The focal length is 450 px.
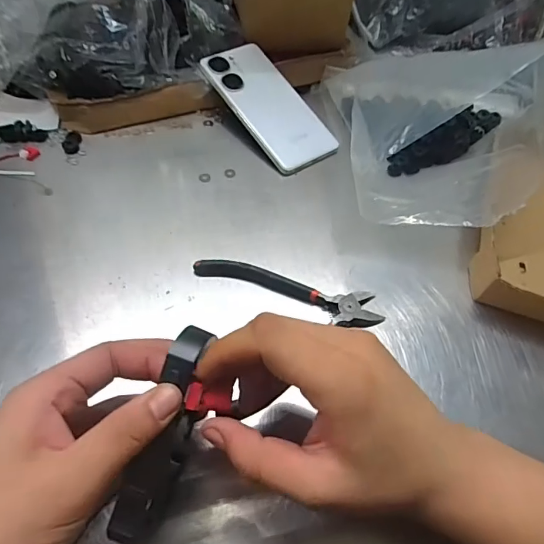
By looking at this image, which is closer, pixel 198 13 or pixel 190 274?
pixel 190 274

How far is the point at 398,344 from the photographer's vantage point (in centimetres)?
33.9

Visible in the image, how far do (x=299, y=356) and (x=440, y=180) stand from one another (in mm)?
310

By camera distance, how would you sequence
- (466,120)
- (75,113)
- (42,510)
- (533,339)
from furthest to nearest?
(466,120) → (75,113) → (533,339) → (42,510)

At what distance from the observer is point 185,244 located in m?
0.388

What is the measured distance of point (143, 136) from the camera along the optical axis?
47.1cm

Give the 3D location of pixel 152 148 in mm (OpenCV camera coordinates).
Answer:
(-123, -126, 459)

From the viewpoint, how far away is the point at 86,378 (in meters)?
0.220

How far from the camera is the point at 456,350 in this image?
1.118 ft

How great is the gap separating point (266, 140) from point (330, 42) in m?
0.182

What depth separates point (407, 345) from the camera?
33.9 cm

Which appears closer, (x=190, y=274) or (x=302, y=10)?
(x=190, y=274)

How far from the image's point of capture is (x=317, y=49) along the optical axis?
537 millimetres

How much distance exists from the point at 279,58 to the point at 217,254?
0.961 ft

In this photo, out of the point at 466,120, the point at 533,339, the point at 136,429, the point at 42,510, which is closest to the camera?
the point at 42,510

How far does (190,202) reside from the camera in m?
0.416

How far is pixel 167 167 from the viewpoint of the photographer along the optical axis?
0.439 m

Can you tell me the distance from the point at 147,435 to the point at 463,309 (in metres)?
0.269

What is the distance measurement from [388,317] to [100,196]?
276 mm

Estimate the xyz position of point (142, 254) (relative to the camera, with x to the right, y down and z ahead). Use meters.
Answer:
(-0.109, -0.015, 0.376)

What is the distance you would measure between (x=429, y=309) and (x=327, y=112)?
0.889ft

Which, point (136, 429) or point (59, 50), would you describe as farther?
point (59, 50)

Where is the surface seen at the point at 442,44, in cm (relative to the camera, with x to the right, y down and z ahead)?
(21.7, -28.9, 57.0)
